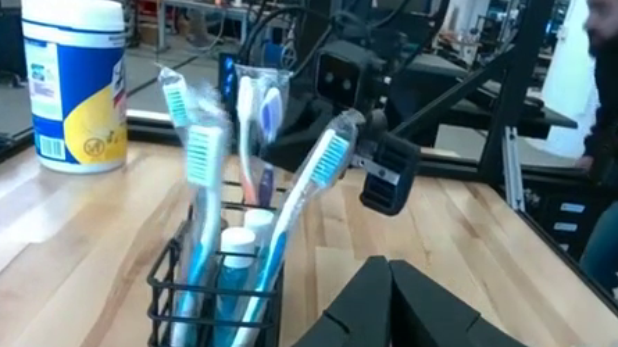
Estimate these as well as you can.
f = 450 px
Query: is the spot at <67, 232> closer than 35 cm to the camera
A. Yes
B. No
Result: B.
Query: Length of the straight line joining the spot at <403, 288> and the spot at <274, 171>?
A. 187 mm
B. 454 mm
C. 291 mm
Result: C.
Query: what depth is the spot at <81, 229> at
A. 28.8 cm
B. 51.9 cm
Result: B.
